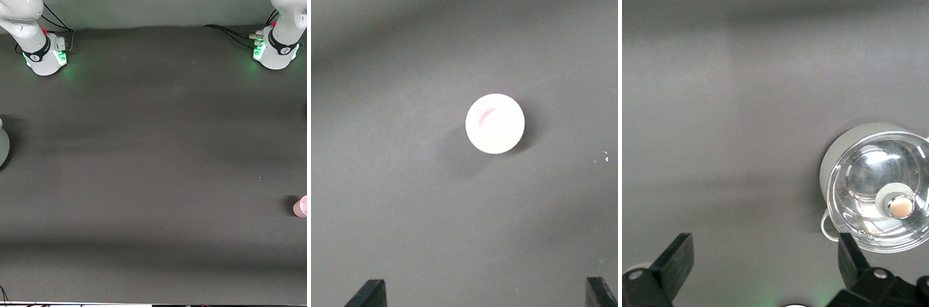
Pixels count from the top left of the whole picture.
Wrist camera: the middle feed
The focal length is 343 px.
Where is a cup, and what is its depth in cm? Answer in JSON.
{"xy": [494, 123], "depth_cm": 46.4}
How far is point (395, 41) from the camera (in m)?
0.508
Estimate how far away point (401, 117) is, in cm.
52.1
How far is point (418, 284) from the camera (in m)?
0.550
